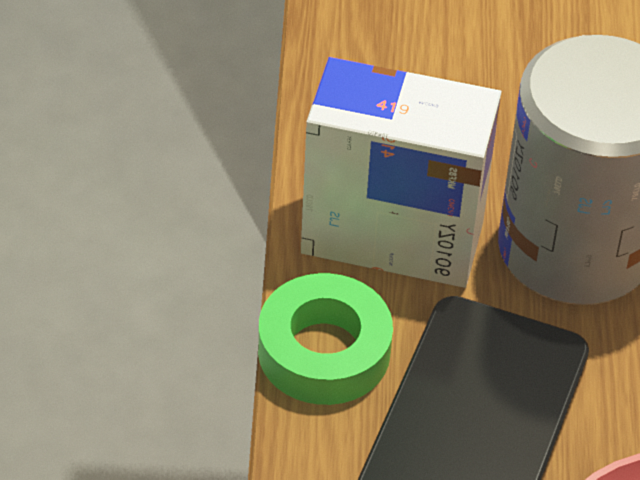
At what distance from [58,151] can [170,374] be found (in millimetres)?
257

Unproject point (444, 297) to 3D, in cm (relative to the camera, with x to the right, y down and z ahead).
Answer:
(5.8, 2.7, 104.9)

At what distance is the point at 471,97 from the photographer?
3.298 ft

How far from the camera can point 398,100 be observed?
1.002 m

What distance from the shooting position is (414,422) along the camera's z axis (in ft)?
3.254

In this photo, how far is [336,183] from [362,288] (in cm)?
5.0

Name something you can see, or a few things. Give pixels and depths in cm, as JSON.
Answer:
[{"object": "box", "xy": [397, 171], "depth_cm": 100.3}, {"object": "can", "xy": [576, 173], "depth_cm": 97.8}]

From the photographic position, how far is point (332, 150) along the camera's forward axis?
1.003 metres

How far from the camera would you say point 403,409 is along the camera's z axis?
99.6 cm

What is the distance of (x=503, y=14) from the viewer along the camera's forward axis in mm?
1173

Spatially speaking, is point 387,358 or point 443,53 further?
point 443,53

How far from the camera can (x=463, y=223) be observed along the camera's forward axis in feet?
3.341

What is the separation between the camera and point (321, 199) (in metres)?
1.030

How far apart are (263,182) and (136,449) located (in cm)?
29.1

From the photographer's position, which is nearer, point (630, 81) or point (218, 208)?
point (630, 81)

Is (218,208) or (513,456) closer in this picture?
(513,456)

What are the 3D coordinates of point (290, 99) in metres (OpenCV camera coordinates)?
(-0.015, -0.070, 1.128)

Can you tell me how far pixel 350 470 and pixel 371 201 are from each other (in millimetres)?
125
